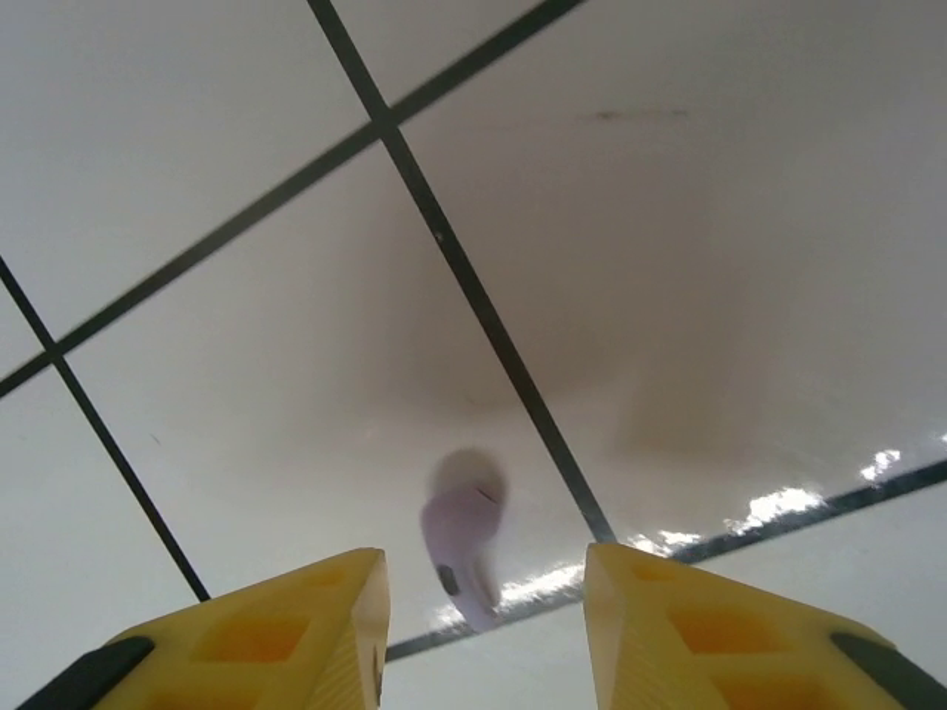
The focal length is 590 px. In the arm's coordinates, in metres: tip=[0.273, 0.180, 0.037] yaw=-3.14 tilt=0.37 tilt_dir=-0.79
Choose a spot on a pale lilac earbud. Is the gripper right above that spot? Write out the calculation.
Pale lilac earbud: pixel (462, 516)
Where the gripper would land: (519, 503)
Offset right in the picture ~ -0.012 m
Offset up in the picture ~ -0.004 m
Picture right, in the arm's axes = (cos(yaw), sin(yaw)) = (cos(-3.14), sin(-3.14)) = (-1.000, -0.002)
Picture up, in the arm's axes = (-sin(yaw), cos(yaw)) = (0.002, -1.000)
Move = offset right * picture right + offset up * picture up = -0.012 * (-1.000, -0.002) + (-0.004) * (0.002, -1.000) = (0.012, 0.004) m
New position = tip + move = (0.273, 0.180) + (0.012, 0.004) = (0.285, 0.184) m
Length of the move = sqrt(0.012**2 + 0.004**2) = 0.013 m
Lined up (within 0.02 m)? 0.013 < 0.02, so yes
